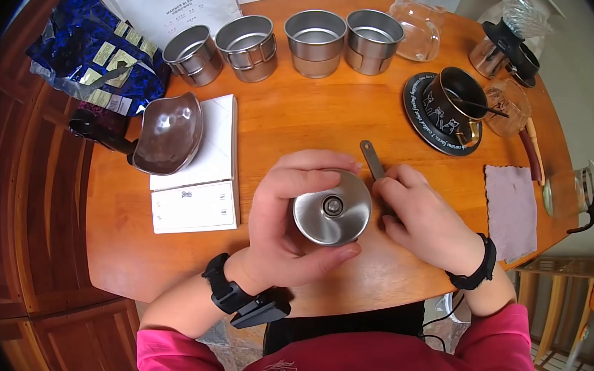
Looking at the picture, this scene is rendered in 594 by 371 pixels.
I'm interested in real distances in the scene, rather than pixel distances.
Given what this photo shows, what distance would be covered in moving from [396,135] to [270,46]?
21.4 centimetres

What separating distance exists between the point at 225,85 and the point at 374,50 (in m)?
0.240

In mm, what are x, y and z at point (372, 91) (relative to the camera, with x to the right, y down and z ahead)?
(112, -141, 298)

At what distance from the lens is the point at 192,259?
268 mm

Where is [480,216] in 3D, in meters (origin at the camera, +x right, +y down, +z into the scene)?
(0.275, 0.044, 0.246)

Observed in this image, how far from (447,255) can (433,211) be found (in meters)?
0.046

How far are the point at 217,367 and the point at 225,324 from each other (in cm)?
92.4

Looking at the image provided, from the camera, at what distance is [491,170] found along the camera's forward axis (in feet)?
0.817

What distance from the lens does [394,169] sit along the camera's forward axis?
9.00 inches

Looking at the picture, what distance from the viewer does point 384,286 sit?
0.803ft

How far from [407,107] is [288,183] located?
24.2cm

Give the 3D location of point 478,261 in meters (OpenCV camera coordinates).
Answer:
(0.180, 0.074, 0.156)

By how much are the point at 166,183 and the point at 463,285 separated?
38.2 cm

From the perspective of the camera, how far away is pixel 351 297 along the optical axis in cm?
26.2

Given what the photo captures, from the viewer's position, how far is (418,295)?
23.6 cm

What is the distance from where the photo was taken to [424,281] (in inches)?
9.31

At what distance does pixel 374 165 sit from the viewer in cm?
27.3

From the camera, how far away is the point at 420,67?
11.97 inches
